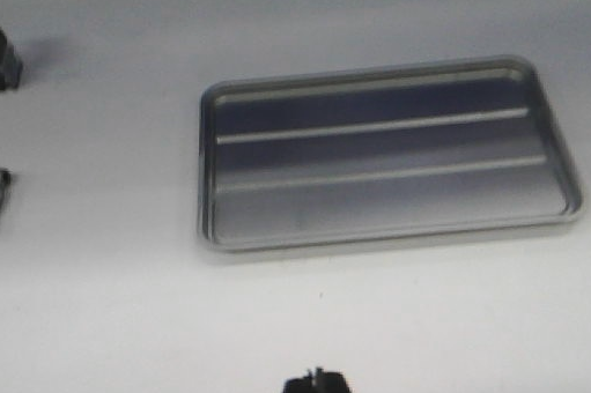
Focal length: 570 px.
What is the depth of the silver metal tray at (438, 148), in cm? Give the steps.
Actual size ≈ 23.4 cm
Opposite edges: (201, 169), (559, 137)
Size in the image = √((559 − 201)² + (169 − 137)²) = 359 px
Depth = focal length × actual size ÷ size in the image = 570 × 23.4 ÷ 359 = 37.2 cm
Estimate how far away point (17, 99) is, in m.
0.429
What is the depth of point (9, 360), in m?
0.320
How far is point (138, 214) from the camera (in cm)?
36.7
